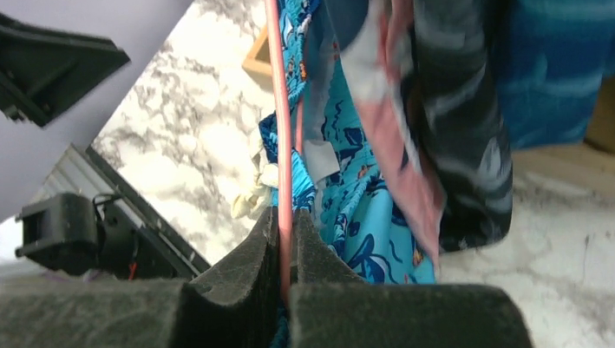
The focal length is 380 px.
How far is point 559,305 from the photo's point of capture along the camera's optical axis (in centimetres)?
32.5

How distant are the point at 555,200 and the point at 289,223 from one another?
1.090 feet

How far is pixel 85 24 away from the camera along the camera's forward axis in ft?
2.050

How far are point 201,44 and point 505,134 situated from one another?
0.592 meters

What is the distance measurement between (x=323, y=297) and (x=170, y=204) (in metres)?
0.560

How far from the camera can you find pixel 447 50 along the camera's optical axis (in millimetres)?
127

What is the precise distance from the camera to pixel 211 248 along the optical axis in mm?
497

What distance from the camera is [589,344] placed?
0.309 m

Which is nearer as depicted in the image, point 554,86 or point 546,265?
point 554,86

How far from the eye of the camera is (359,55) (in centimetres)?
14.8

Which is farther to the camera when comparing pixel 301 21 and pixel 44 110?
pixel 44 110

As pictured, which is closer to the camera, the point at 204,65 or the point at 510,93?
the point at 510,93

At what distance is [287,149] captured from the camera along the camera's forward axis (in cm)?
12.7

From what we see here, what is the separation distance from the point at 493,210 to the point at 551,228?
170mm

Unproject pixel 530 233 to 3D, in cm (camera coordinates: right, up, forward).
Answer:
(20.8, -5.6, 35.2)

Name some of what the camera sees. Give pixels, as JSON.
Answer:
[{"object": "pink hanger wire", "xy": [279, 88]}]

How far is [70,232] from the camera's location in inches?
16.83

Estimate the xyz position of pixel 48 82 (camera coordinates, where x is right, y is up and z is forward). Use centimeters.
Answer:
(-19.3, 6.8, 27.4)
